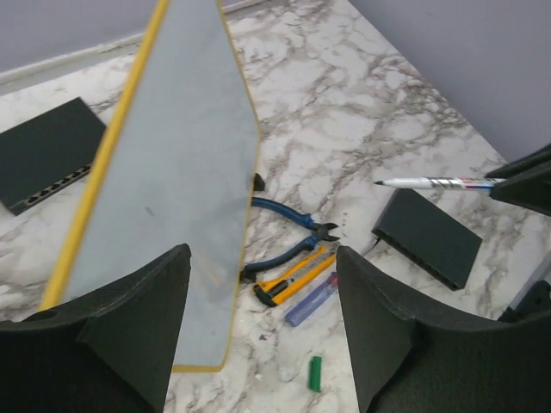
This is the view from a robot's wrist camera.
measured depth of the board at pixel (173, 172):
26.9 cm
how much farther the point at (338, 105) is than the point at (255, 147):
10.8 cm
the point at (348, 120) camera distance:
61.1 cm
